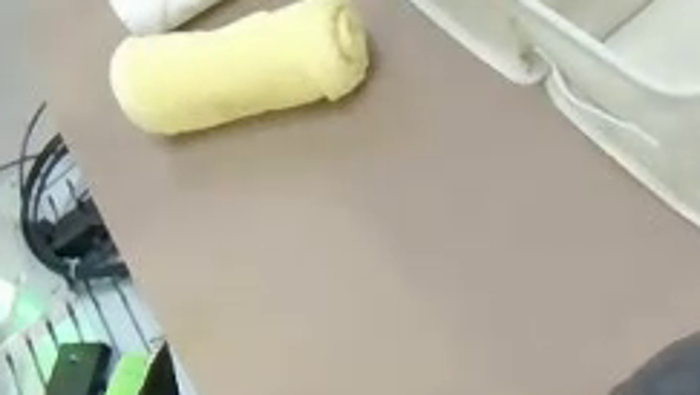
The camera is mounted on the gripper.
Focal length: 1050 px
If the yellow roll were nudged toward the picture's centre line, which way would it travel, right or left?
right
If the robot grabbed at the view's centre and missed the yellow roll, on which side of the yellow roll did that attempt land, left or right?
right
